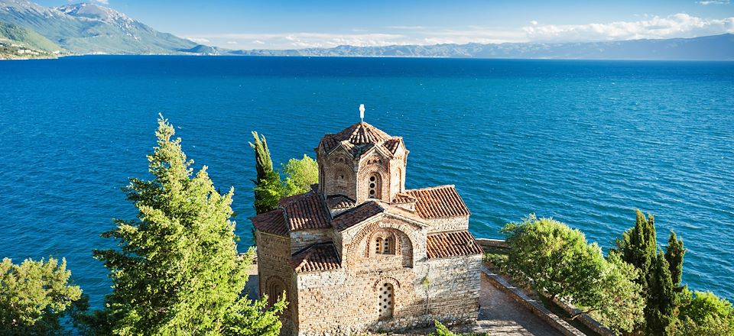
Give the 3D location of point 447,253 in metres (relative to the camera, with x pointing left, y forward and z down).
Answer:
(-4.51, 27.06, 4.81)

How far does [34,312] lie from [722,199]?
6924 centimetres

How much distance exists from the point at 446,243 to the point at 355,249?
18.3 ft

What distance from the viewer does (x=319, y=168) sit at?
1129 inches

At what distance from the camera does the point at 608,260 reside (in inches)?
1252

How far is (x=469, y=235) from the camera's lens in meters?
28.4

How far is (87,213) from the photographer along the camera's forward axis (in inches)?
2089

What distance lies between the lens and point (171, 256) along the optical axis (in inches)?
699

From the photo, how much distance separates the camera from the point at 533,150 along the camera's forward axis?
7912 centimetres

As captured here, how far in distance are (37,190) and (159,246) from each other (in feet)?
173

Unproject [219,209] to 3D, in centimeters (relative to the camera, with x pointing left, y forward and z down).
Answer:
(580, 1908, 164)

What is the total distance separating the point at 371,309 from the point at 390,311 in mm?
1230

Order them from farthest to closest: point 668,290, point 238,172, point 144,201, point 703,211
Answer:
1. point 238,172
2. point 703,211
3. point 668,290
4. point 144,201

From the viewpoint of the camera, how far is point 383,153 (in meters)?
26.5

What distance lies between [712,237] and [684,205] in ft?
24.8

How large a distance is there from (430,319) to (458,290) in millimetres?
2292

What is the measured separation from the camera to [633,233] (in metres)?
32.4

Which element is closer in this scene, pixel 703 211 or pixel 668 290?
pixel 668 290

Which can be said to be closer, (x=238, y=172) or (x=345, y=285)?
(x=345, y=285)

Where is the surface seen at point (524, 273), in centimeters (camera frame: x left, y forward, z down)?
(-1024, 3156, 690)

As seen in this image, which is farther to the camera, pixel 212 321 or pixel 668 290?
pixel 668 290

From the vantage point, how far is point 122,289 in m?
18.2

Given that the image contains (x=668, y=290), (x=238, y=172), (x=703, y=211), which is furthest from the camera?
(x=238, y=172)
